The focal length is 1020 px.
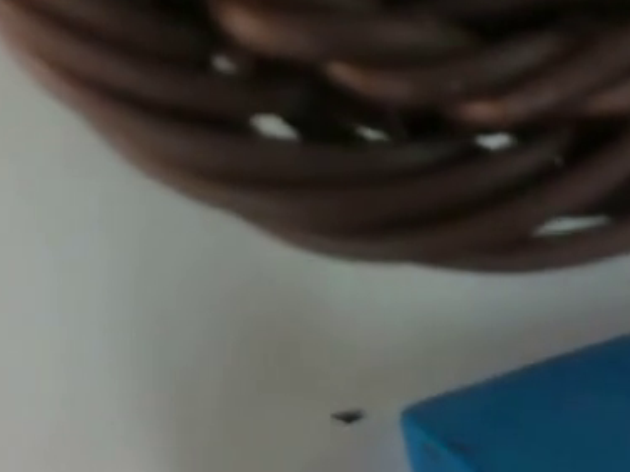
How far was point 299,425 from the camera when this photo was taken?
0.132m

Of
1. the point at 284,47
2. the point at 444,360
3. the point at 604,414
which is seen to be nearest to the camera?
the point at 284,47

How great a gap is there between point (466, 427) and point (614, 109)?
0.200ft

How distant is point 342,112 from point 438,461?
65 millimetres

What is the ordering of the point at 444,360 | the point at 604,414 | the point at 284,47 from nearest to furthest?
the point at 284,47 < the point at 604,414 < the point at 444,360

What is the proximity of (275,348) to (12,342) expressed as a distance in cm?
3.2

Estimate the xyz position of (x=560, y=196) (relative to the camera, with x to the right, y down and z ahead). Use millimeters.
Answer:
(17, -3, 72)

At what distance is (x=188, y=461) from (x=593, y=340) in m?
0.057

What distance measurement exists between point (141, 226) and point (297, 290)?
2.1cm

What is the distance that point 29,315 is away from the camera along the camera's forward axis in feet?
0.410

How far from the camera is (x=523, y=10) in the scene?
7.7 cm

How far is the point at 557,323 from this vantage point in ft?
0.453

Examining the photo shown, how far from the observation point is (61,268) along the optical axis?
0.125 meters

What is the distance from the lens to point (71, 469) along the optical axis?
0.127m

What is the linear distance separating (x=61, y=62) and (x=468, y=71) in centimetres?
2.6

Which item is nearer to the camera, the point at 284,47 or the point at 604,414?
the point at 284,47

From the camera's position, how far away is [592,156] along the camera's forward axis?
0.236 ft

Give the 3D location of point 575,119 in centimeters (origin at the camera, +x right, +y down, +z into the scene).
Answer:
(1.8, -0.8, 7.1)

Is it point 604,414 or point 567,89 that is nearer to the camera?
point 567,89

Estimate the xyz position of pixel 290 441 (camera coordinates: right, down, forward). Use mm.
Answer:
(-3, 27, 132)

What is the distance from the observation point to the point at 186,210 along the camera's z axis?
0.128 m

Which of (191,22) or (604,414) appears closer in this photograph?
(191,22)

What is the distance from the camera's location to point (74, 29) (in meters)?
0.065
